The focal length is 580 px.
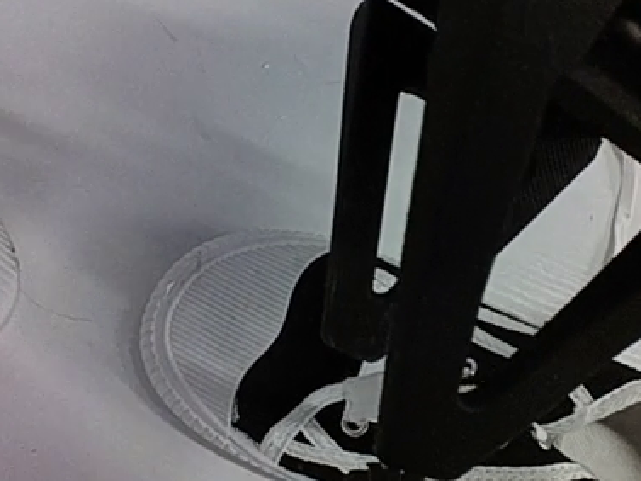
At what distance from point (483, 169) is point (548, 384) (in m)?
0.037

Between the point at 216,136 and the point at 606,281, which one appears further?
the point at 216,136

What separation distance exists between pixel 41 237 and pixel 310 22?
182 millimetres

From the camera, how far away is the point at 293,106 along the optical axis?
284mm

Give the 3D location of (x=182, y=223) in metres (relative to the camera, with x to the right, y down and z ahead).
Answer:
(-0.061, -0.007, 0.251)

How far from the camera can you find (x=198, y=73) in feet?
0.931

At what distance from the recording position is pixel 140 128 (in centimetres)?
26.7

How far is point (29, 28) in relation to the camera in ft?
0.927

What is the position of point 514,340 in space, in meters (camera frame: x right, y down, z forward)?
(0.067, 0.036, 0.193)

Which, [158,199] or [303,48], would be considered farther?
[303,48]

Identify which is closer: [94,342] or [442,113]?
[442,113]

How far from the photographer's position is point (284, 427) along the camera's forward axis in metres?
0.181

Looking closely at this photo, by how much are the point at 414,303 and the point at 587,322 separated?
0.027 m

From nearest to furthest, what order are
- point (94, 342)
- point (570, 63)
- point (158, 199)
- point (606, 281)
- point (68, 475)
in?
point (570, 63) < point (606, 281) < point (68, 475) < point (94, 342) < point (158, 199)

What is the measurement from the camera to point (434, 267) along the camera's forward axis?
7.1 cm

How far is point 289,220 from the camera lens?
10.18 inches

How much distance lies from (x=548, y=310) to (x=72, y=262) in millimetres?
216

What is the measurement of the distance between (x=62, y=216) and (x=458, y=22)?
8.88 inches

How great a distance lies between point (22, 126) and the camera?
10.19 inches

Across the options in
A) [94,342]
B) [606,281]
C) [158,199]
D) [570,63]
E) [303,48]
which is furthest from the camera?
[303,48]

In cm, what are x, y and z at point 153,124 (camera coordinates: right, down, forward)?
(-8.1, -5.4, 26.9)

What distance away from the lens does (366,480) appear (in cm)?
8.7
